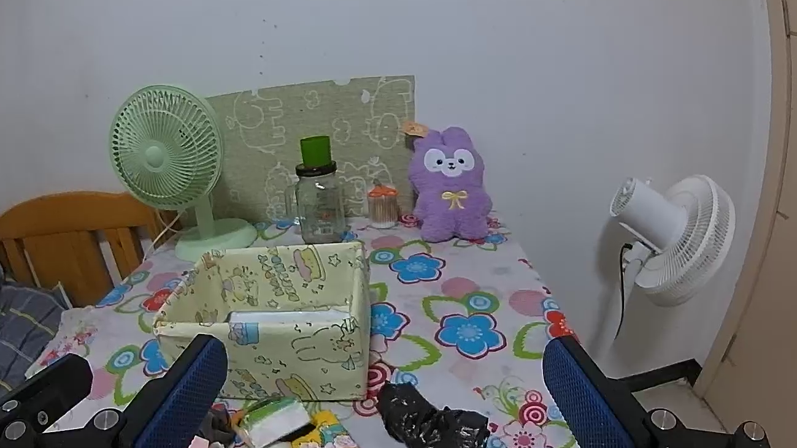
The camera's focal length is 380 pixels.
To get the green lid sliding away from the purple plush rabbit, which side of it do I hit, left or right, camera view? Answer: Right.
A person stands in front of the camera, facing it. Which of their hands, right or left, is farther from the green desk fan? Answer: Left.
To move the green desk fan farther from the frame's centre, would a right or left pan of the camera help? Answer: Right.
